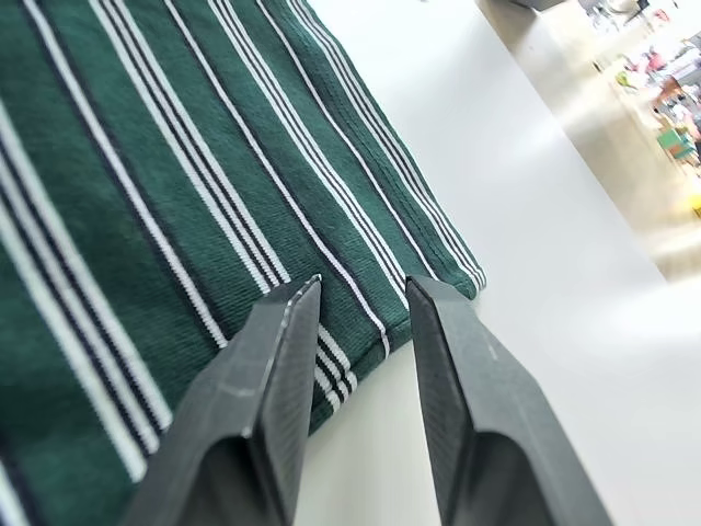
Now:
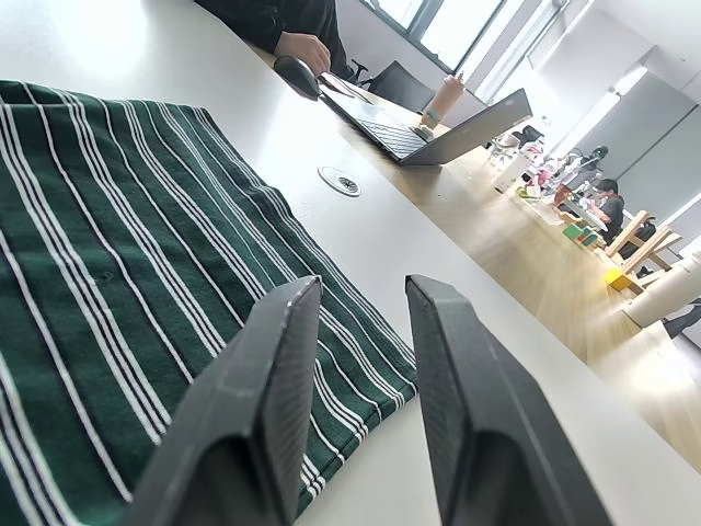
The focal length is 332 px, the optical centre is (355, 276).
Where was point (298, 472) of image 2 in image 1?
on the gripper
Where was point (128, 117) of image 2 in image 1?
out of view
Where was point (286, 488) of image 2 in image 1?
on the gripper
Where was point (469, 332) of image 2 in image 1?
on the gripper
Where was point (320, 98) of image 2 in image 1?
out of view
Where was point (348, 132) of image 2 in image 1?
out of view
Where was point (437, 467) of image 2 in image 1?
on the gripper
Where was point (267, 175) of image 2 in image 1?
out of view
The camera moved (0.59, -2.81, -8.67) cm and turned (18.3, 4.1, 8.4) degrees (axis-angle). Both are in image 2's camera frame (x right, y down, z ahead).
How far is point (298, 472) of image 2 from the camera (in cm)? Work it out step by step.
Same point in image 1: it moves with the camera, so can't triangulate
Depth by eye ≈ 7.2 cm
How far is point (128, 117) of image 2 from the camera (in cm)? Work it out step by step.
Same point in image 1: out of view, so can't triangulate
Depth by eye ≈ 24.8 cm
